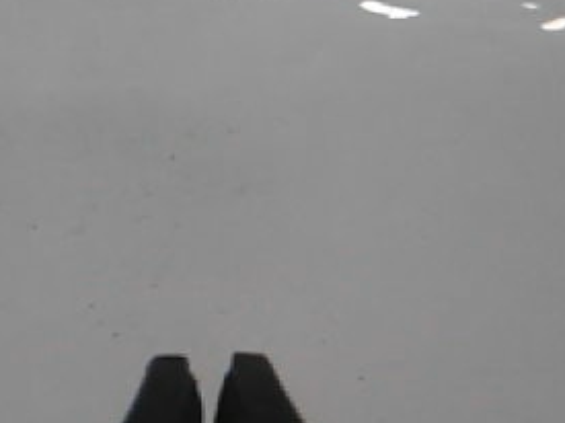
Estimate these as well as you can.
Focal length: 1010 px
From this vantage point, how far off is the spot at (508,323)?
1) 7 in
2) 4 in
1) 7 in
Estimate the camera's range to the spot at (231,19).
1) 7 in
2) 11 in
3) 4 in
1) 7 in
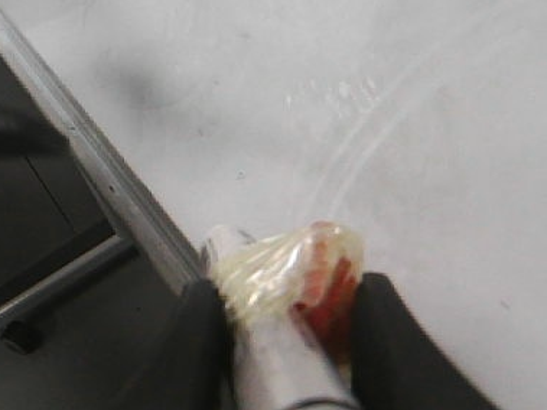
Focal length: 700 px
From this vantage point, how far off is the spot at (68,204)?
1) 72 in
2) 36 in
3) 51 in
3) 51 in
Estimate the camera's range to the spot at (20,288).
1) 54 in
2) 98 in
1) 54 in
